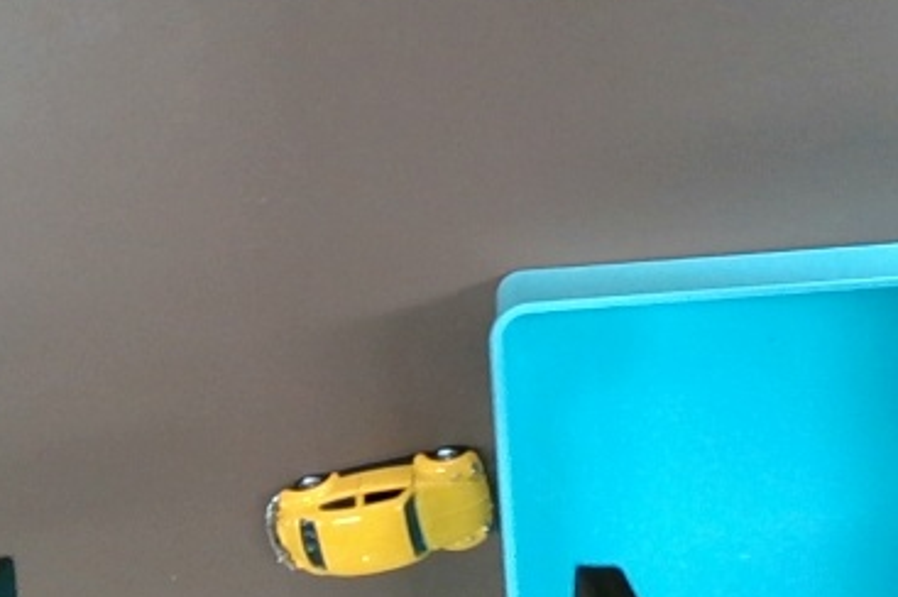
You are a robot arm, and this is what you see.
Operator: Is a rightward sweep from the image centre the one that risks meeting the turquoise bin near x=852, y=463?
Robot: yes
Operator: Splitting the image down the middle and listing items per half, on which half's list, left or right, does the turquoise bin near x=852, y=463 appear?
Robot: right
